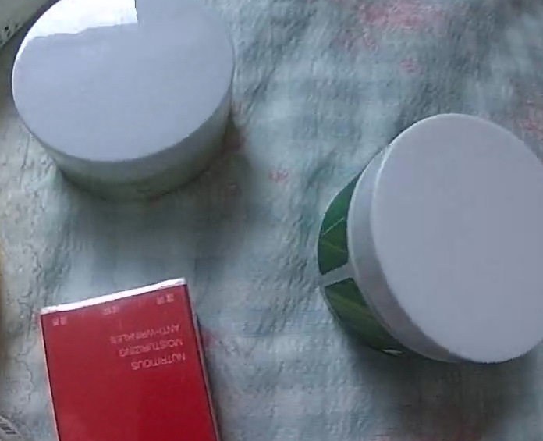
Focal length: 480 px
Find the dark green jar. Give the pixel, then the depth in centimeters.

455,247, 11.5 cm

Determine the distance from the surface at 218,98 to the surface at 239,353. Tell me briefly.

Roughly 7.7 cm.

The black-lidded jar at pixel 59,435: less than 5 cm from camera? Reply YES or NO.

I can't find the black-lidded jar in this picture.

How far away from the viewer does the pale green jar at pixel 127,87 sit? Tell me briefly.

Depth: 13.1 cm.

I'm checking: the surface at 480,94 further than 10 cm from the camera? Reply YES or NO.

YES.

